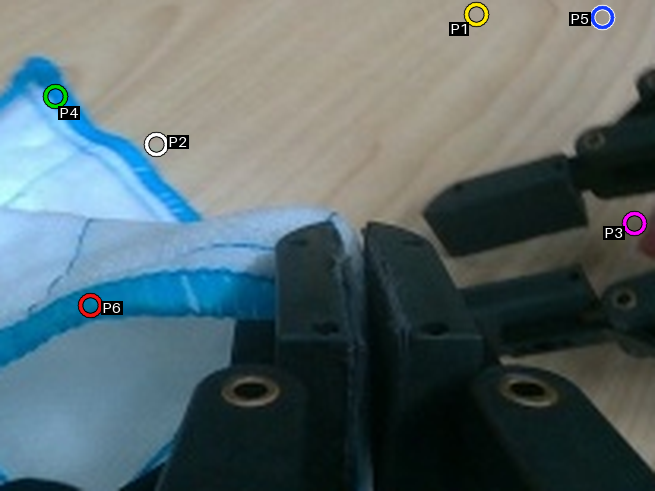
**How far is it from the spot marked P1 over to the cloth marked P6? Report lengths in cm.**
22.4

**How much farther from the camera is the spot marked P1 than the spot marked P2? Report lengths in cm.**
7.5

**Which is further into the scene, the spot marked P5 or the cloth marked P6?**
spot marked P5

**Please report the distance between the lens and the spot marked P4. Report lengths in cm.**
20.9

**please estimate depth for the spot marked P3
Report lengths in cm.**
23.5

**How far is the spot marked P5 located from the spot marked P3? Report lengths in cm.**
11.5

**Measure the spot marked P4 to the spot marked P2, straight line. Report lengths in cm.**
3.5

